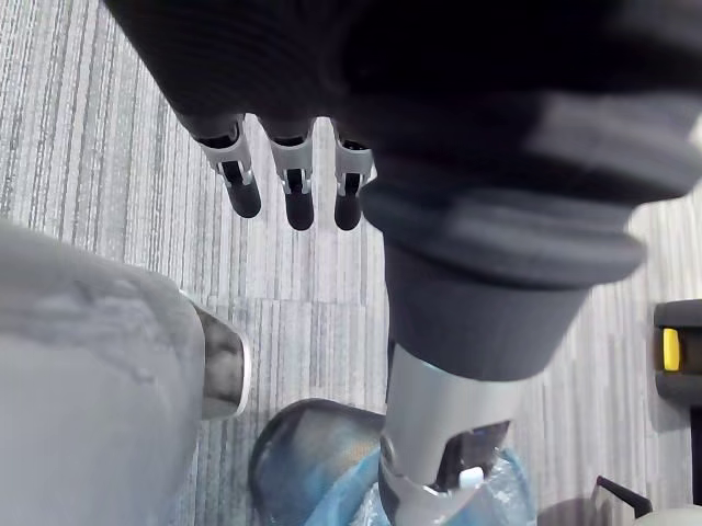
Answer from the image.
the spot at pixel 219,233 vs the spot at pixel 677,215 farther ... the spot at pixel 677,215
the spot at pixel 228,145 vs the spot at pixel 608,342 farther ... the spot at pixel 608,342
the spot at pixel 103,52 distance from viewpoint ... 36.4 centimeters
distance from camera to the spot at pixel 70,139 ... 34.4 centimeters
